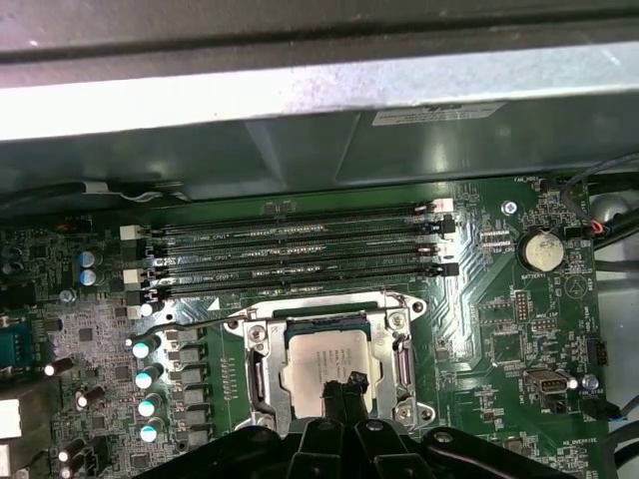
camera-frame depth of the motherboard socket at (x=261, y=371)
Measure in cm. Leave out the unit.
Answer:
19.6
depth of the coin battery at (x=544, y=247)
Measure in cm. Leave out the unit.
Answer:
20.0
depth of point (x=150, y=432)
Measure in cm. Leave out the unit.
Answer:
19.2
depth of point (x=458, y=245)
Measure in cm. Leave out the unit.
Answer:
20.4
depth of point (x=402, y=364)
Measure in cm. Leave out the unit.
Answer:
19.7
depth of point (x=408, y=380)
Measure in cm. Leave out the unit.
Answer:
19.7
